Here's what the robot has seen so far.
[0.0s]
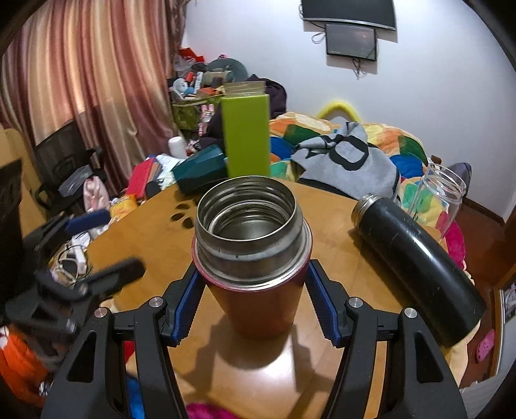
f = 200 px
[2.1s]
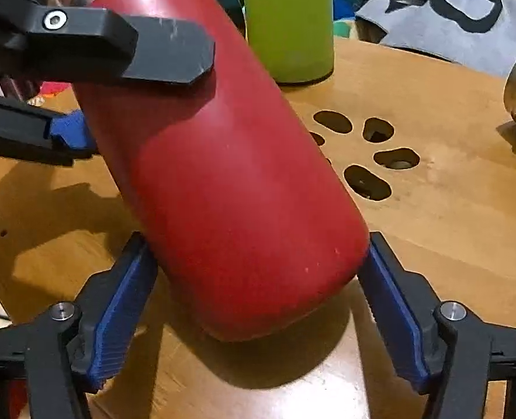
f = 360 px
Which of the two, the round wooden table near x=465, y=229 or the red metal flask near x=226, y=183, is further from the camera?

The round wooden table.

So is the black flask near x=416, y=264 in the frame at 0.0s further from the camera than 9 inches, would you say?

No.

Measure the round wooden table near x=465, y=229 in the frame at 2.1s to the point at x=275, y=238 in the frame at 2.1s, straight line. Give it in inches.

Approximately 4.2 inches.

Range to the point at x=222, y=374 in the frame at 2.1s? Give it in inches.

Approximately 4.6 inches.

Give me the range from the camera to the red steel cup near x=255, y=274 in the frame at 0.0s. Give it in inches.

Approximately 3.0 inches.

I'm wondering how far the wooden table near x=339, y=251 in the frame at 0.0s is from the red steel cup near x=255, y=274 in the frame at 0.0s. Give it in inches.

Approximately 7.1 inches.

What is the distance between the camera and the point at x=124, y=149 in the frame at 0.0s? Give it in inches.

Approximately 56.0 inches.

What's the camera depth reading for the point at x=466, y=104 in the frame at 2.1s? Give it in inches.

Approximately 8.3 inches.

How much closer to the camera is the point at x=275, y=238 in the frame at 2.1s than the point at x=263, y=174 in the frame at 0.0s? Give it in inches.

7.3 inches.

